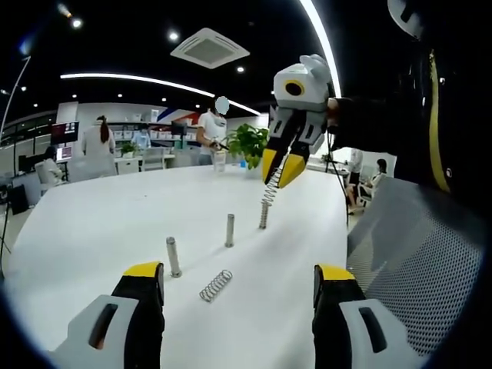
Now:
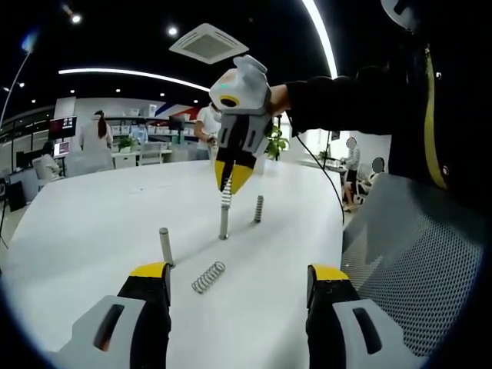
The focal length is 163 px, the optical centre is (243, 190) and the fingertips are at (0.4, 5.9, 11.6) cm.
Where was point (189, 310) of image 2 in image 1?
[197, 318]
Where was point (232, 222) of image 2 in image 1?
[238, 229]
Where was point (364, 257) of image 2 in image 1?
[369, 261]
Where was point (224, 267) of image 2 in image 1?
[231, 275]
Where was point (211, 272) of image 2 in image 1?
[219, 280]
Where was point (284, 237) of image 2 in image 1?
[289, 243]
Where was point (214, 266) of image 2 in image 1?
[221, 274]
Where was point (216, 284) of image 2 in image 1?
[223, 292]
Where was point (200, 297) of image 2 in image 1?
[207, 305]
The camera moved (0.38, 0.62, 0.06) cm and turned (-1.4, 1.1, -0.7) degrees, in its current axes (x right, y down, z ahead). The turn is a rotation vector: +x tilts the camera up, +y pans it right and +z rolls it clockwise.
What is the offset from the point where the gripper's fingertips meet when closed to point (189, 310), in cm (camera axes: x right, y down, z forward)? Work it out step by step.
Match in image 1: (197, 318)
Lens distortion: too large to triangulate
Estimated depth ~ 13.0 cm
Right of the camera ~ -5.6 cm
Down from the camera ~ 12.5 cm
Offset = (right, down, depth) - fingertips = (-5.6, 12.5, 13.0) - (0.4, 5.9, 11.6) = (-6.0, 6.6, 1.4) cm
Between the fingers? no
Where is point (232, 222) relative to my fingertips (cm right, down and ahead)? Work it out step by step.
Match in image 1: (238, 229)
Lens distortion: small
Corrected for the turn = (238, 229) rotated by (1.4, -1.1, 0.7) degrees = (234, 225)
Shift in y = 225 - 222 = 3 px, too small to triangulate
Estimated depth ~ 34.3 cm
Right of the camera = (x - centre x) * depth / focal length = (232 - 243) * 34.3 / 163 = -2.3 cm
Down from the camera = (y - centre y) * depth / focal length = (222 - 190) * 34.3 / 163 = 6.7 cm
Offset = (right, down, depth) - fingertips = (-2.3, 6.7, 34.3) - (0.4, 5.9, 11.6) = (-2.7, 0.8, 22.7) cm
Between the fingers? no
